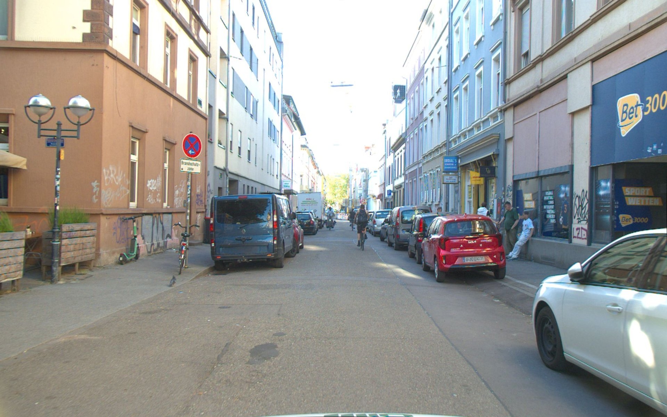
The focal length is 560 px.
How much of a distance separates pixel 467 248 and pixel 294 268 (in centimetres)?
470

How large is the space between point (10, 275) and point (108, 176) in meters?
4.45

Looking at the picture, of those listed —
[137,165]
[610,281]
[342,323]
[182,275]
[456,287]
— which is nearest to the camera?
[610,281]

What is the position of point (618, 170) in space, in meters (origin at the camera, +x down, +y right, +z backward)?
(-0.75, 6.40, -12.84)

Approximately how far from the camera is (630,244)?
474cm

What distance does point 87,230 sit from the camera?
1295 centimetres

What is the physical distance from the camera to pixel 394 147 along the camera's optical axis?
59303 mm

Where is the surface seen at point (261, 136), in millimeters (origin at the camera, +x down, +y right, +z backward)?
(-4880, -5723, -41611)

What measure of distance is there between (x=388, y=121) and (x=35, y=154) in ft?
201

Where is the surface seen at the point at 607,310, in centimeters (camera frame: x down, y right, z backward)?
(84, 225, -472)

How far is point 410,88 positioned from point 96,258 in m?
40.2

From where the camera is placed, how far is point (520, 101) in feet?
60.7

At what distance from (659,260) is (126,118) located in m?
13.6

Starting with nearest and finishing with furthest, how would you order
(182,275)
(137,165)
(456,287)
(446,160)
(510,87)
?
1. (456,287)
2. (182,275)
3. (137,165)
4. (510,87)
5. (446,160)

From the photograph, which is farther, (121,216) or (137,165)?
(137,165)

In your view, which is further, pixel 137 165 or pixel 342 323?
pixel 137 165

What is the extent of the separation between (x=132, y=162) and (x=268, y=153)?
30091mm

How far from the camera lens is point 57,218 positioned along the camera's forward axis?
37.8 ft

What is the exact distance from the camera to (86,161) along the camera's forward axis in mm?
13498

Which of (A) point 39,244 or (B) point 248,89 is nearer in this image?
(A) point 39,244

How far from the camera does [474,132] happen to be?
25.2m

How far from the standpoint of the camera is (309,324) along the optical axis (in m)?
7.48

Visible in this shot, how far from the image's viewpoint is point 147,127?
16531 mm
